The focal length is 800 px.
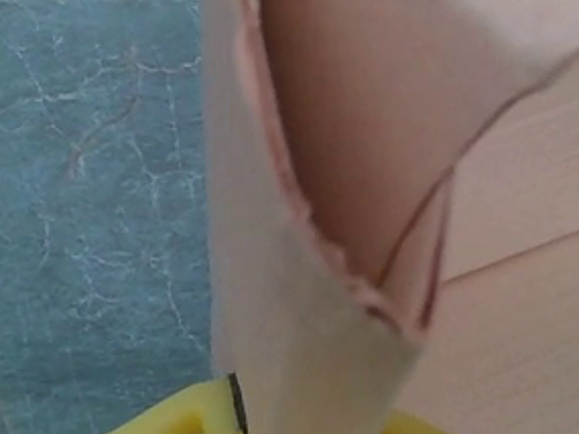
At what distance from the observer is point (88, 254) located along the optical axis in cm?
18.5

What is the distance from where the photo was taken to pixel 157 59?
0.214 metres

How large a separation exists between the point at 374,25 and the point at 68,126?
15.7 centimetres

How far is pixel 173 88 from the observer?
211 mm

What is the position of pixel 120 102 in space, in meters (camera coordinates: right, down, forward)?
(-0.044, -0.030, 0.205)

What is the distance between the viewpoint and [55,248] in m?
0.183

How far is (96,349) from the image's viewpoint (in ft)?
0.576

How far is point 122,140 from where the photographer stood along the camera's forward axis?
20.0 centimetres

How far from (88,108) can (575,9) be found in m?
0.168

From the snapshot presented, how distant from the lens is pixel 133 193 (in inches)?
7.66

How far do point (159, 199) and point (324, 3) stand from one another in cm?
14.3

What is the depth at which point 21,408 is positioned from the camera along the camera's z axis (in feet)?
0.545

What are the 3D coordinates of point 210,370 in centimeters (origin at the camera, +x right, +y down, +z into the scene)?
(-1.8, 3.4, 18.1)

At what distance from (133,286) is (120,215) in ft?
0.059

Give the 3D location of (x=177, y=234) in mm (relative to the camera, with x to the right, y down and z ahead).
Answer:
(-27, 4, 193)

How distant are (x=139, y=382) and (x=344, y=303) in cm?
13.6

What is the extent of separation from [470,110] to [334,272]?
0.013 meters

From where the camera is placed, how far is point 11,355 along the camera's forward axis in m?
0.170
